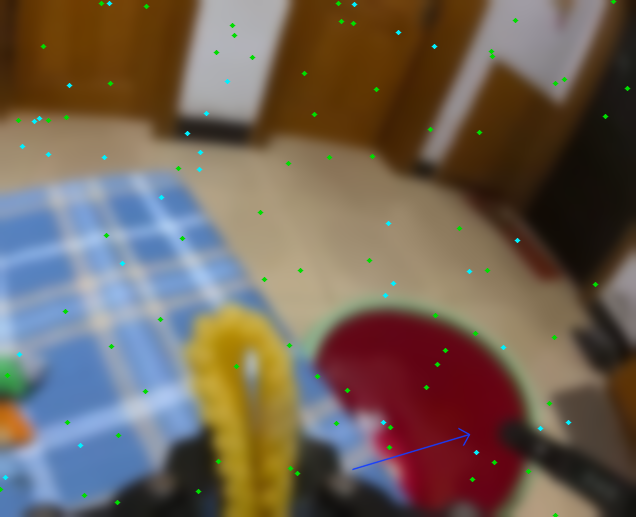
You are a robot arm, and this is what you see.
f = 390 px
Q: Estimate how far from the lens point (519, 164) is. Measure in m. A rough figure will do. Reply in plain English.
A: The distance between the lens and point (519, 164) is 2.5m.
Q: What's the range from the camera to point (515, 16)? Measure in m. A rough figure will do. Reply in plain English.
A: In camera coordinates, point (515, 16) has a depth of 1.7m.
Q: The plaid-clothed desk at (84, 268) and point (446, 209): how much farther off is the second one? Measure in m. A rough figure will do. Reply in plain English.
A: In this image, point (446, 209) is behind the plaid-clothed desk at (84, 268) by roughly 1.9m.
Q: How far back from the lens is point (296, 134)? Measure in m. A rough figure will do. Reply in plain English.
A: The range from the camera to point (296, 134) is 2.1m.
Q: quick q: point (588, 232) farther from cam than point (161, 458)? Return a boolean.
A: true
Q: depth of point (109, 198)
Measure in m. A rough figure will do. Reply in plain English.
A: Along the camera's viewing axis, point (109, 198) is 0.3m out.
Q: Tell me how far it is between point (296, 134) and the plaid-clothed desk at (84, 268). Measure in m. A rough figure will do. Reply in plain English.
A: A string stretched from point (296, 134) to the plaid-clothed desk at (84, 268) would measure 2.0m.
